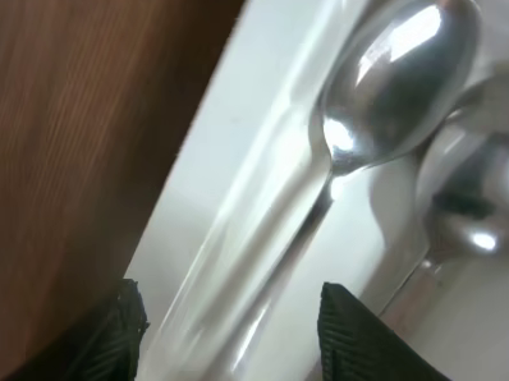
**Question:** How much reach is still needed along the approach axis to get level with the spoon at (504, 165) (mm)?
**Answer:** Roughly 40 mm ahead of the tips.

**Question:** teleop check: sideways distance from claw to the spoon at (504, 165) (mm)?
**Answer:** From here, 84 mm right.

